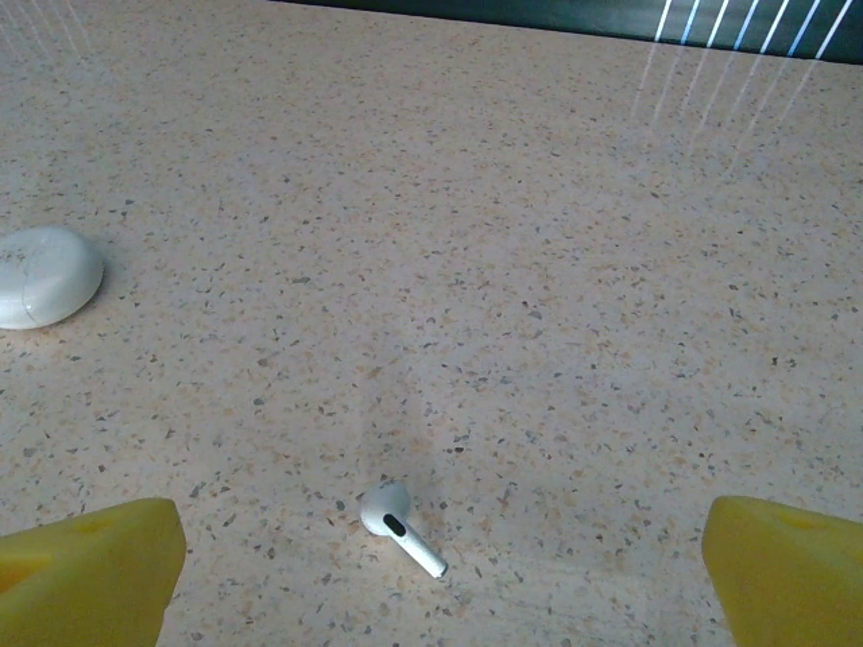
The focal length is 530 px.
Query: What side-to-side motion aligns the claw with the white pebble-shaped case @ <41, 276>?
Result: 6.1 inches left
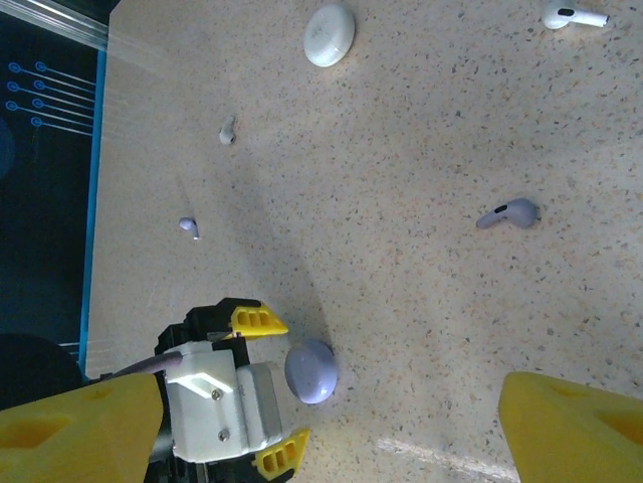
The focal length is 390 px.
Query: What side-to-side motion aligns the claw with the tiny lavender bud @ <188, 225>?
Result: 6.5 inches left
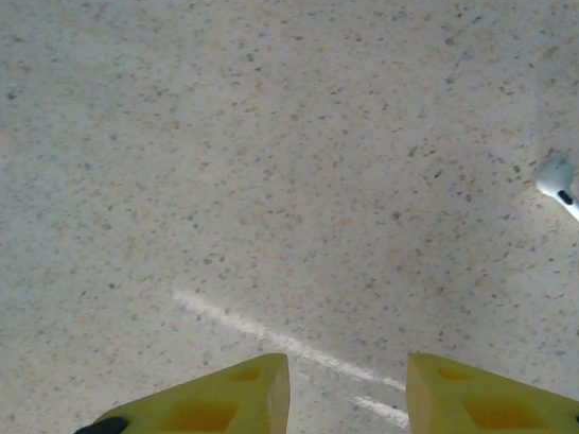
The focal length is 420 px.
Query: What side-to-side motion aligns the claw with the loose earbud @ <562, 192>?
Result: 3.6 inches right
